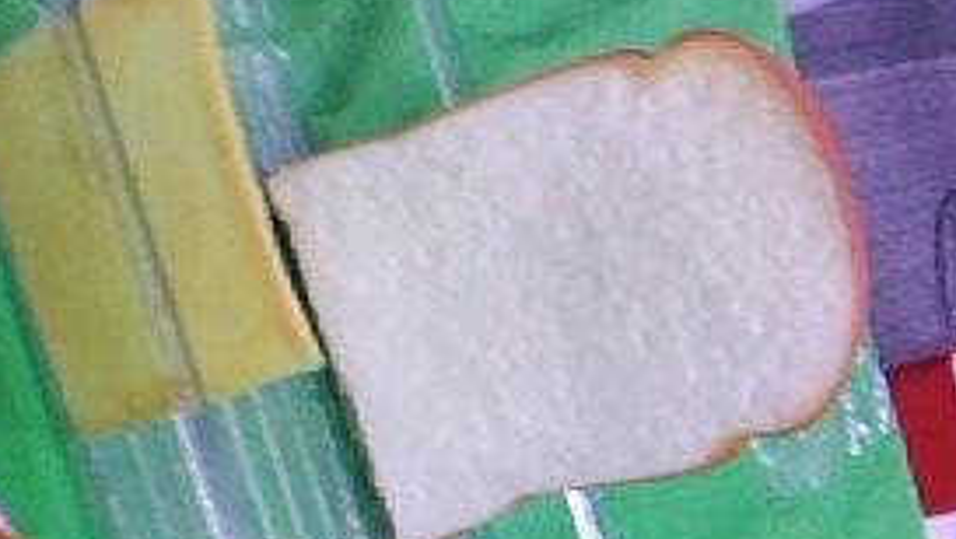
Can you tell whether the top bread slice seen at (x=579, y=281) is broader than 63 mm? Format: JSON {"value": true}
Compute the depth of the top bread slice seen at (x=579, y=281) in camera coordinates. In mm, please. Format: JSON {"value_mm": 414}
